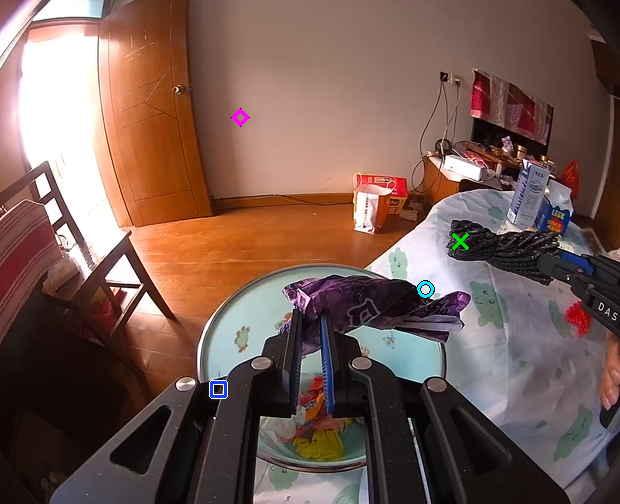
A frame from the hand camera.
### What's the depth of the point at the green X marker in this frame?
Close to 18.7 cm.

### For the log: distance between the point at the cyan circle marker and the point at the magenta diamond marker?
My estimate is 158.8 cm.

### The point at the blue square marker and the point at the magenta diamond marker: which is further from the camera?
The point at the magenta diamond marker, by depth.

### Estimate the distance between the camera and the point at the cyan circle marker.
Roughly 28.0 cm from the viewpoint.

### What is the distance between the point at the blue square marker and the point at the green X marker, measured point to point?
~21.0 cm

